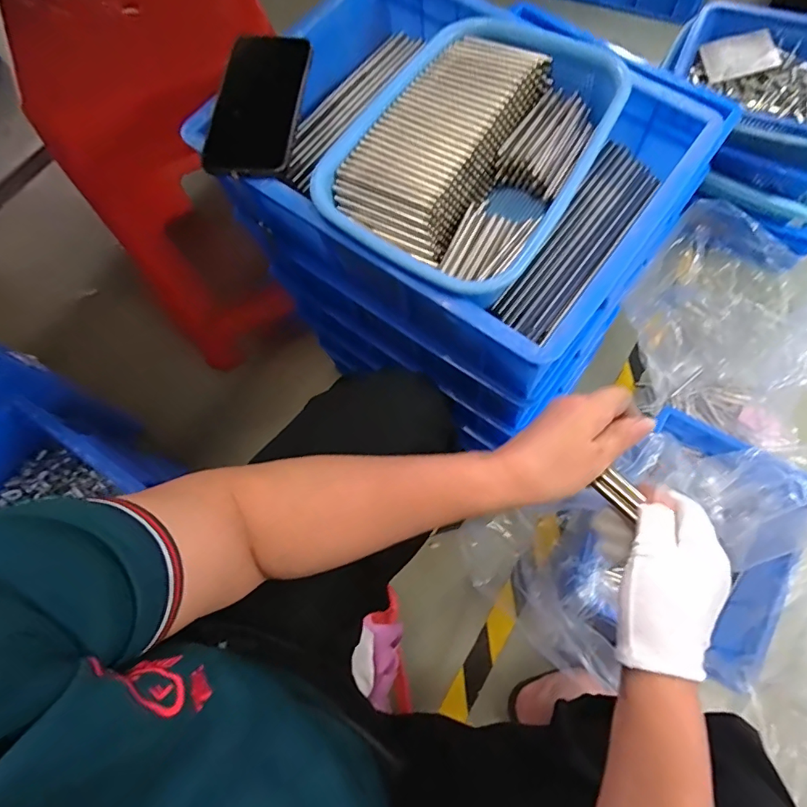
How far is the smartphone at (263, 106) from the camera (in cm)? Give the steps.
Opposite edges: (272, 35), (242, 175)
Physical size across the line of sight: about 12.9 cm
Size in the image = sqrt((272 - 242)^2 + (175 - 35)^2) = 143 px
Focal length: about 480 px
Depth = focal length * physical size / size in the image = 480 * 12.9 / 143 = 43.3 cm
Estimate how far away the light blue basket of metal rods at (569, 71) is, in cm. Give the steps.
Opposite edges: (540, 28), (394, 265)
Physical size across the line of sight: about 26.5 cm
Size in the image = sqrt((540 - 394)^2 + (265 - 28)^2) = 278 px
Depth = focal length * physical size / size in the image = 480 * 26.5 / 278 = 45.8 cm
